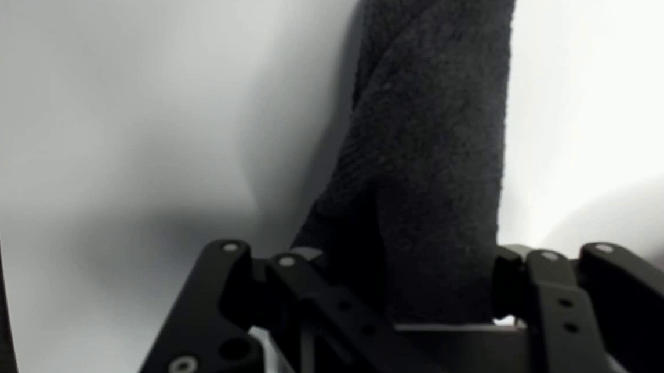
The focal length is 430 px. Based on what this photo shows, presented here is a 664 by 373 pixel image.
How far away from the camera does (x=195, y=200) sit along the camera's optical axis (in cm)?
18.7

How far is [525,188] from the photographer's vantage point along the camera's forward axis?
0.629 feet

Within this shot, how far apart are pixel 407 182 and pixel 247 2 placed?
0.336 ft

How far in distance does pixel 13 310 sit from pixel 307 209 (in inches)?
5.63

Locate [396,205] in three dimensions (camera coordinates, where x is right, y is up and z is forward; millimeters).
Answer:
(20, -6, 135)

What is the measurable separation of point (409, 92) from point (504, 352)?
0.253 ft

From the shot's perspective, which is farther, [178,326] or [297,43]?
[297,43]

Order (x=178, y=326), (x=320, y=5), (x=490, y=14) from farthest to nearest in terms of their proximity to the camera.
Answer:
(x=320, y=5)
(x=490, y=14)
(x=178, y=326)

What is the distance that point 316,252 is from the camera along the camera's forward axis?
13.8cm

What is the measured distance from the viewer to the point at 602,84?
185 millimetres

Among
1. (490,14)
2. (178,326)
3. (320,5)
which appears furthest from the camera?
(320,5)

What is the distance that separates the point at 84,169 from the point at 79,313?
0.067 m

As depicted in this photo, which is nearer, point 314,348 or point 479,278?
point 314,348

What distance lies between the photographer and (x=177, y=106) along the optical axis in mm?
179

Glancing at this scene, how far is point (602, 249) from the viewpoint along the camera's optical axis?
0.131 meters

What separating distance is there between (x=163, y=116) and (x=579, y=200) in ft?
0.613

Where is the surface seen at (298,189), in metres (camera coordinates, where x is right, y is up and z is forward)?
(-0.015, -0.001, 0.188)

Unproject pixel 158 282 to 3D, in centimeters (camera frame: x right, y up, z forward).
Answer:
(-7.9, -4.4, 19.2)

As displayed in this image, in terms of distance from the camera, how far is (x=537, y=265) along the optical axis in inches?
4.72

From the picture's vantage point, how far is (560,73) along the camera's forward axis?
0.603ft

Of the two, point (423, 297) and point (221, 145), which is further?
point (221, 145)

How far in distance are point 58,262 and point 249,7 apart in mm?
141

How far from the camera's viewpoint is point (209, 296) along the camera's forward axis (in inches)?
4.11
